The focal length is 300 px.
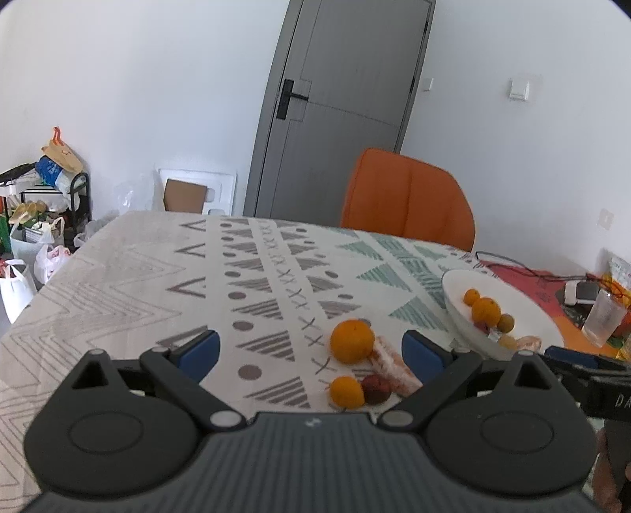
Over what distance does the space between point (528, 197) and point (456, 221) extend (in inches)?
14.43

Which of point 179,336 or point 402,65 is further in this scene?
point 402,65

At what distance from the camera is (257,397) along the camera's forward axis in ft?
0.64

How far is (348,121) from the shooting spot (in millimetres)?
1558

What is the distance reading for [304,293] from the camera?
0.32 metres

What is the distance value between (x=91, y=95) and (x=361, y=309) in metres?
1.80

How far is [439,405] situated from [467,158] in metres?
1.40

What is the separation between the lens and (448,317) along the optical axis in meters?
0.34

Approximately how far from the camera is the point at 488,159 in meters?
1.04

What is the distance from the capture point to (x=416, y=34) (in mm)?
1339

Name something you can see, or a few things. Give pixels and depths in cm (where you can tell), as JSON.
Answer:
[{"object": "orange chair", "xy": [408, 197], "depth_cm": 84.1}, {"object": "glass", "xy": [603, 318]}, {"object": "dark red fruit", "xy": [376, 389], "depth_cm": 20.6}, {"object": "rack", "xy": [73, 199], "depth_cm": 116.2}]

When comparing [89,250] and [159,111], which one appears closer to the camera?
[89,250]

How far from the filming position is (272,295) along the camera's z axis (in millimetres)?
303

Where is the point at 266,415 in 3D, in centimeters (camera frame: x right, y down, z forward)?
(-1.1, 3.4, 6.0)

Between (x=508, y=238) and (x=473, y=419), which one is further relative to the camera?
(x=508, y=238)

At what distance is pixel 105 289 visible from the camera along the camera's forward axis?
0.793 ft

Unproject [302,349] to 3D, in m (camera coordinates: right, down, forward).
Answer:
(-0.009, 0.074, 0.246)

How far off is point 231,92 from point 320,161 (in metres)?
0.65
